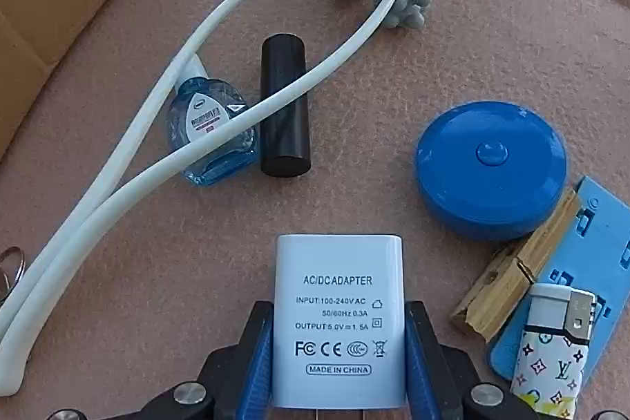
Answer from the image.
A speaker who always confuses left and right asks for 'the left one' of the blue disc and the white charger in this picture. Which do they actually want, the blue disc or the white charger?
the blue disc

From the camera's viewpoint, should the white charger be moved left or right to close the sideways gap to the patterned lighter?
right

